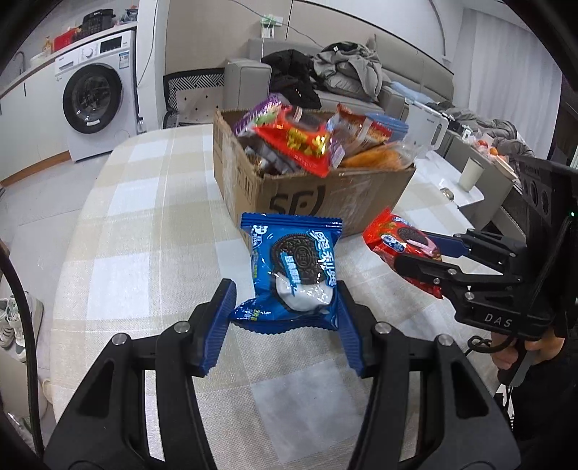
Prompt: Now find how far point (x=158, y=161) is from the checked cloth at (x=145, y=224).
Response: 19.3 centimetres

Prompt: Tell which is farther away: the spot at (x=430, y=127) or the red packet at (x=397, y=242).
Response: the spot at (x=430, y=127)

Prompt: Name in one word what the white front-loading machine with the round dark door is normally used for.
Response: Laundry

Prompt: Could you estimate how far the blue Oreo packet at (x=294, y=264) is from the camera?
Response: 10.8 centimetres

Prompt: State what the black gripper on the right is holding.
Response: A red packet

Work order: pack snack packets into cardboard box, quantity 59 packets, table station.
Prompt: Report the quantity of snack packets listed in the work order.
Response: The work order lists 59 packets.

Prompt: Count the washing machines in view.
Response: There is one washing machine in view.

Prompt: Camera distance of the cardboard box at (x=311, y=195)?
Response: 21.8 centimetres

